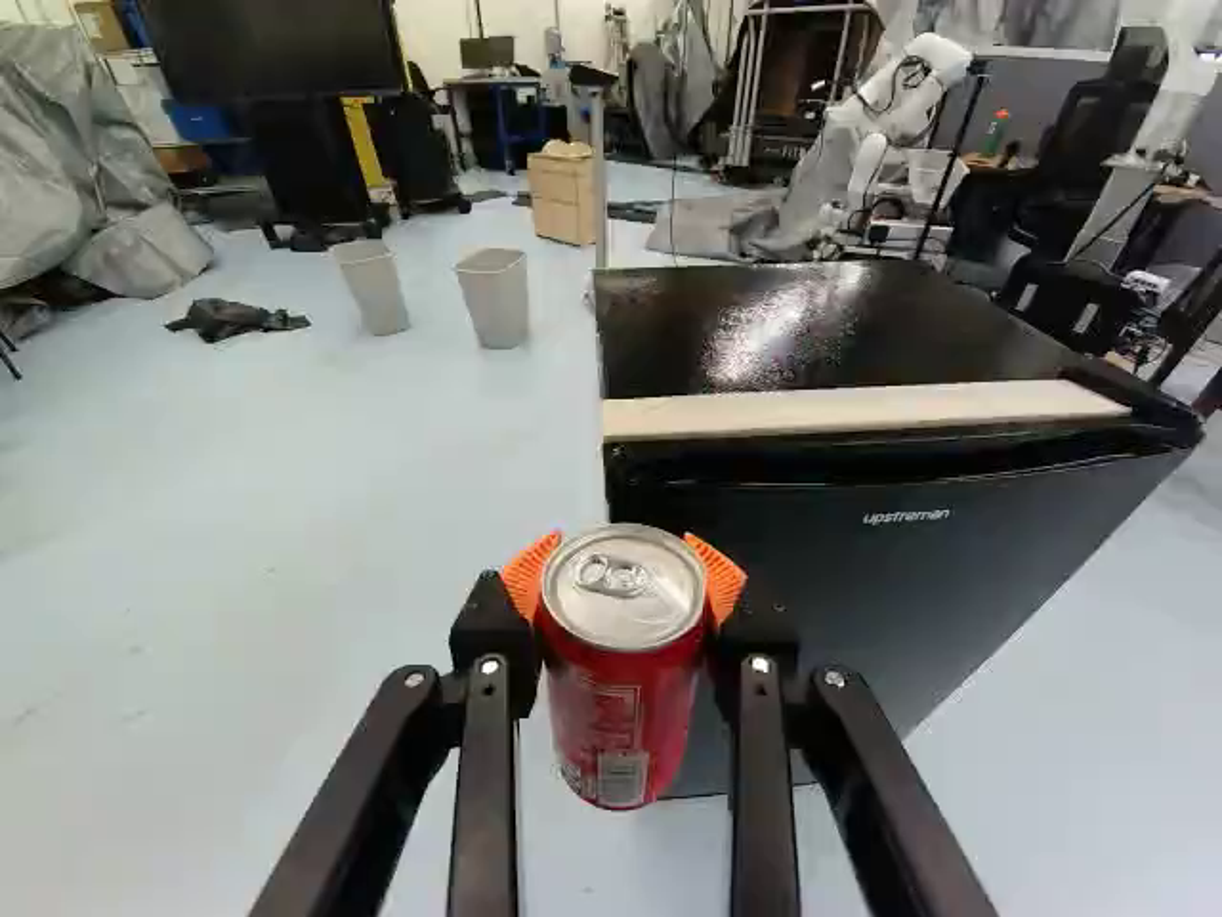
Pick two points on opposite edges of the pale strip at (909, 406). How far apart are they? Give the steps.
Real size ≈ 42.5 cm
Edge pixels: (603, 421), (1106, 397)
Size in the image = √((1106 - 603)² + (421 - 397)²) = 504 px
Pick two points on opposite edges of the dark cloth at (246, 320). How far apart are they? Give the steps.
Real size ≈ 74.5 cm
Edge pixels: (172, 320), (308, 320)
Size in the image = 308 - 172 = 136 px
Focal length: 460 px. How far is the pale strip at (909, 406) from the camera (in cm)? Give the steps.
Depth = focal length · real size / size in the image = 460 · 42.5 / 504 = 38.8 cm
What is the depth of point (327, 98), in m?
2.809
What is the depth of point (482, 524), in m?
1.349
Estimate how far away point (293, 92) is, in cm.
274.8
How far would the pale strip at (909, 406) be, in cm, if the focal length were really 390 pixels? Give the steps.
Depth = focal length · real size / size in the image = 390 · 42.5 / 504 = 32.9 cm
